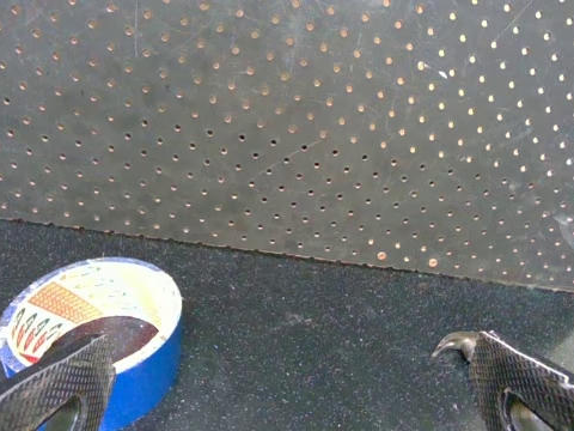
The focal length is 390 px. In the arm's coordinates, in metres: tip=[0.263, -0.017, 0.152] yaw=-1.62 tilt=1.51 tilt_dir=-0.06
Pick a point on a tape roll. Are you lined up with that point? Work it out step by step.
Tape roll: pixel (110, 295)
Where the gripper would land if lowered vertically: below the image
Gap right in the image ≈ -0.102 m
Gap up in the image ≈ 0.120 m
Image right, in the arm's axes = (cos(yaw), sin(yaw)) = (cos(-1.62), sin(-1.62)) = (-0.049, -0.999)
Image up, in the arm's axes = (-sin(yaw), cos(yaw)) = (0.999, -0.049)
Move = gap right × image right + gap up × image up = -0.102 × (-0.049, -0.999) + 0.120 × (0.999, -0.049) = (0.125, 0.096) m
Target = tip + move = (0.263, -0.017) + (0.125, 0.096) = (0.388, 0.079) m
Length of the move = √(0.125² + 0.096²) = 0.158 m
Lined up (within 0.02 m)? 0.158 ≥ 0.02, so no
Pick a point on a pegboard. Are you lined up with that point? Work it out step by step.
Pegboard: pixel (434, 137)
Where the gripper would land if lowered vertically: below the image
Gap right in the image ≈ 0.119 m
Gap up in the image ≈ 0.247 m
Image right, in the arm's axes = (cos(yaw), sin(yaw)) = (cos(-1.62), sin(-1.62)) = (-0.049, -0.999)
Image up, in the arm's axes = (-sin(yaw), cos(yaw)) = (0.999, -0.049)
Move = gap right × image right + gap up × image up = 0.119 × (-0.049, -0.999) + 0.247 × (0.999, -0.049) = (0.241, -0.131) m
Target = tip + move = (0.263, -0.017) + (0.241, -0.131) = (0.504, -0.148) m
Length of the move = √(0.241² + (-0.131)²) = 0.274 m
Lined up (within 0.02 m)? 0.274 ≥ 0.02, so no
